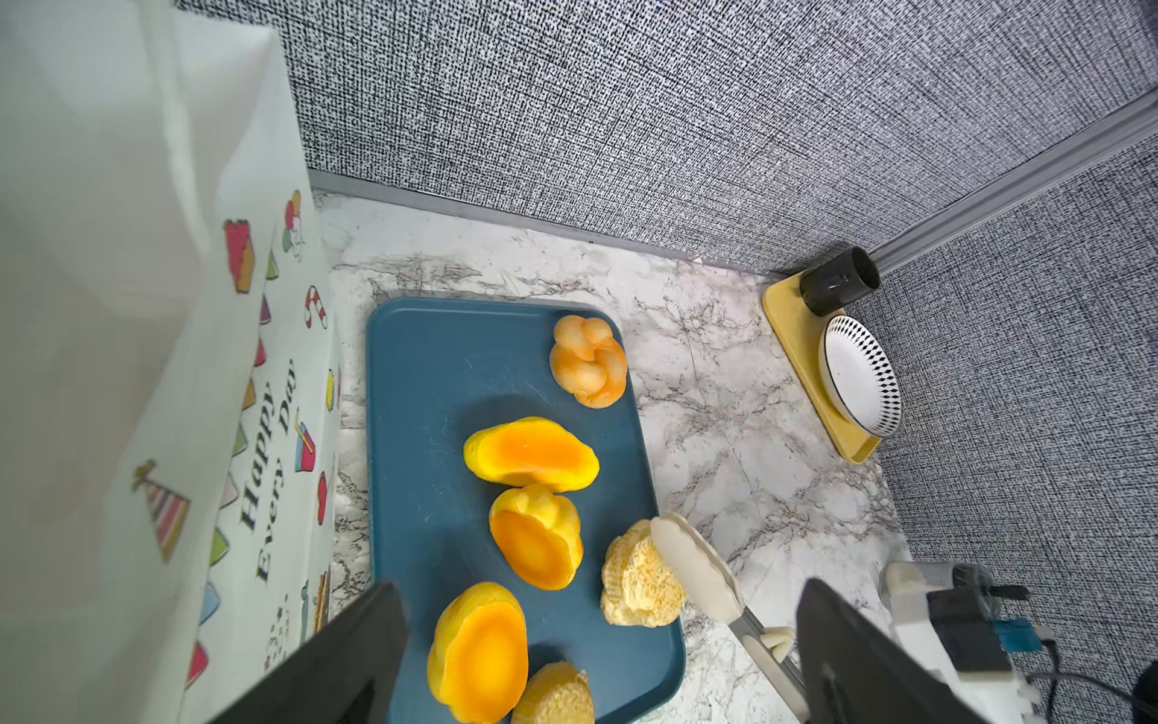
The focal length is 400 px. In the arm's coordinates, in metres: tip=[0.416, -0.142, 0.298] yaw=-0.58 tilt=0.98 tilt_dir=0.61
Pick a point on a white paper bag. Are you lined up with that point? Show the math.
White paper bag: at (170, 373)
Spot straight below the gripper: (414, 569)
Gap right in the picture ≈ -0.094 m
Gap up in the picture ≈ 0.043 m
Picture right, in the arm's axes = (cos(yaw), sin(yaw)) = (cos(-0.58), sin(-0.58)) = (0.836, -0.548)
Picture up, in the arm's axes = (-sin(yaw), cos(yaw)) = (0.548, 0.836)
Move = gap right × picture right + gap up × picture up = -0.094 × (0.836, -0.548) + 0.043 × (0.548, 0.836) = (-0.055, 0.087) m
Target = tip + move = (0.416, -0.142) + (-0.055, 0.087) = (0.361, -0.055) m
Distance to move = √((-0.055)² + 0.087²) = 0.103 m
Lined up (within 0.02 m)? 0.103 ≥ 0.02, so no
